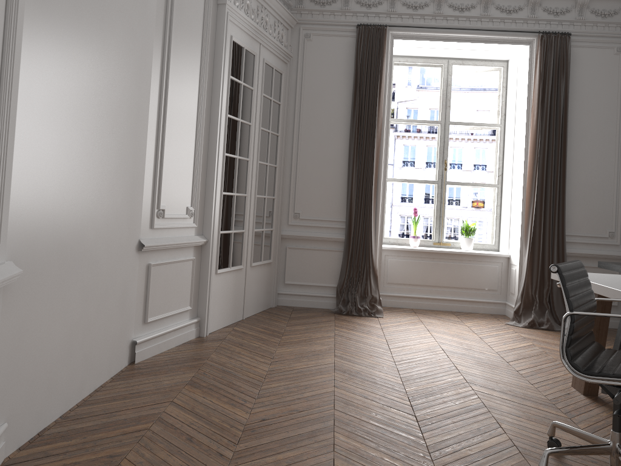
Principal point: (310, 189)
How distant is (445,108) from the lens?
6547 millimetres

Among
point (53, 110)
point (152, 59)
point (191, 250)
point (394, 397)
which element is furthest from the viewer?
point (191, 250)

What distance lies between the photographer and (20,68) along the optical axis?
2.15m

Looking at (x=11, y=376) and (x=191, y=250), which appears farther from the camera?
(x=191, y=250)

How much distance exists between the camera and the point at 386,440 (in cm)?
259

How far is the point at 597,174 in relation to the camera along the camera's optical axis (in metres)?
5.79

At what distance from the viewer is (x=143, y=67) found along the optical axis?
137 inches

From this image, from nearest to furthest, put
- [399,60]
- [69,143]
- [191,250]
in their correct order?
1. [69,143]
2. [191,250]
3. [399,60]

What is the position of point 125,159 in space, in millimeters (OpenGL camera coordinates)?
(-1126, 180, -3270)

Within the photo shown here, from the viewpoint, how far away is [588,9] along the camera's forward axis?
5.83 meters

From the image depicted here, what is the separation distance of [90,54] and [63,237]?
93 centimetres

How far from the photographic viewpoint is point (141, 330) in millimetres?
3655

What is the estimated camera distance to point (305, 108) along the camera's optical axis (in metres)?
5.96

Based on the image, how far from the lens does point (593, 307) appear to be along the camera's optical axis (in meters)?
2.53

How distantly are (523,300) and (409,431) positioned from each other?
134 inches

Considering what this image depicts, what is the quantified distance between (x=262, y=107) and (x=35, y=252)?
3222 millimetres

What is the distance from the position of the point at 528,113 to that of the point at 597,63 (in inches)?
36.5

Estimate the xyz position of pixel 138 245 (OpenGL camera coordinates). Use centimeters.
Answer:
(-114, -37, -357)

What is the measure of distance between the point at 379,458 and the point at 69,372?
1584mm

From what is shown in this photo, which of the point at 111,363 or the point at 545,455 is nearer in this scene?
the point at 545,455

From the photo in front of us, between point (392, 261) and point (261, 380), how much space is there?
10.3ft

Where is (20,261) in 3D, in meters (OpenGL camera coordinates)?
(-1.20, -0.30, -2.23)

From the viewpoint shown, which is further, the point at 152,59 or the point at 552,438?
the point at 152,59
